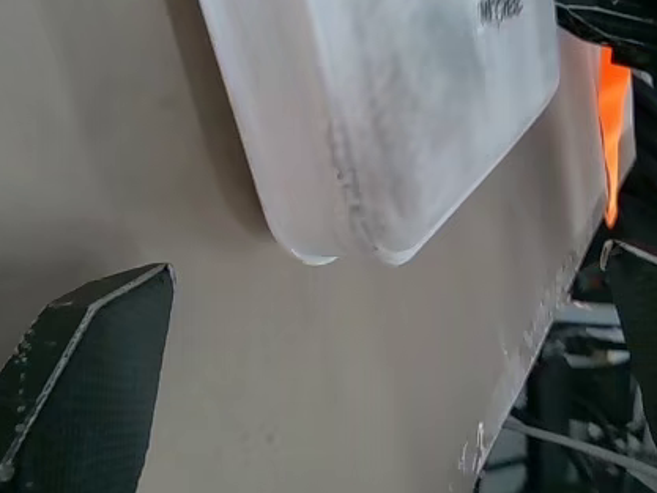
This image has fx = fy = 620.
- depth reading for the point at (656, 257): 0.086 meters.
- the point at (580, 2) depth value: 0.302 meters.
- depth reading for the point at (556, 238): 0.362 meters.
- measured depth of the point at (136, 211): 0.109 meters.
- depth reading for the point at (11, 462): 0.057 meters.
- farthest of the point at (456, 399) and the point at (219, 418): The point at (456, 399).
